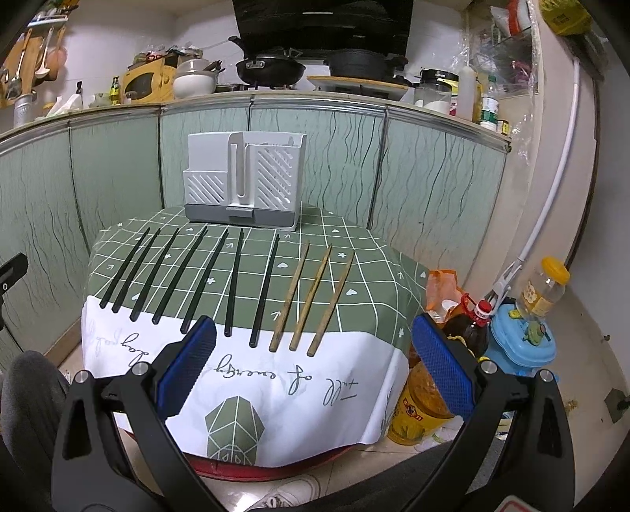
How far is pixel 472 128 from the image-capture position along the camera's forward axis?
569mm

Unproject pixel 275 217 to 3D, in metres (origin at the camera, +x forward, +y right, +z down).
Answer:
(0.456, -0.070, -0.065)

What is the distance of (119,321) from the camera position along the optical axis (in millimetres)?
213

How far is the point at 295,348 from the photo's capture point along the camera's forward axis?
9.17 inches

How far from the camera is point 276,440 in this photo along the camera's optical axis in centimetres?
15.3

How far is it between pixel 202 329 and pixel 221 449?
0.121 metres

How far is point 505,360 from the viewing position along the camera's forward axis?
48.1 centimetres

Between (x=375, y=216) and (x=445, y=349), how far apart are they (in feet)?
2.401

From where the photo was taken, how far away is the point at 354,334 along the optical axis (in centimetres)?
25.8

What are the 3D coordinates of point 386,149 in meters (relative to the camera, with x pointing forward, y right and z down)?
(0.669, 0.227, -0.313)

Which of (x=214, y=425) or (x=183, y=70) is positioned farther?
(x=183, y=70)

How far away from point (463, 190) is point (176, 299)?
2.683 feet

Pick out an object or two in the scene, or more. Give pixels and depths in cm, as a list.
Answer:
- rack (244, 181): 42.6 cm

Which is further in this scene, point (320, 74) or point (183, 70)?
point (320, 74)

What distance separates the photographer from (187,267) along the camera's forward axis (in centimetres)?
32.9

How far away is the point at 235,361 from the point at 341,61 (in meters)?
1.058

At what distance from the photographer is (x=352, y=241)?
0.464 metres

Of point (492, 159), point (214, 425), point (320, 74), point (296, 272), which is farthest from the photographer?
point (320, 74)
